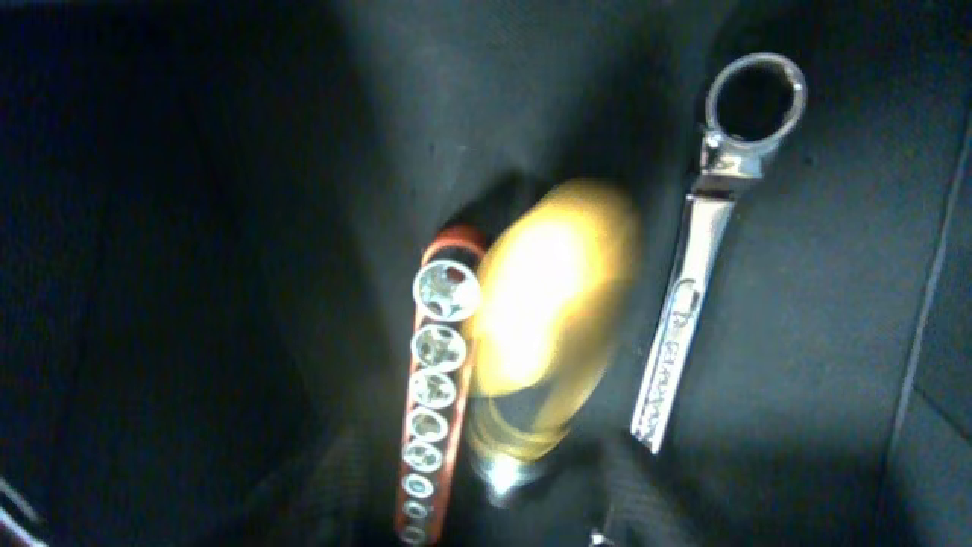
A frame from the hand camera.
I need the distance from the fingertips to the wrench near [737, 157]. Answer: Approx. 3.2 in.
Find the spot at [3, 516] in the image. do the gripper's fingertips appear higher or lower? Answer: Higher.
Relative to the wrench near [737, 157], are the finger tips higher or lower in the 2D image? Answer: Lower.
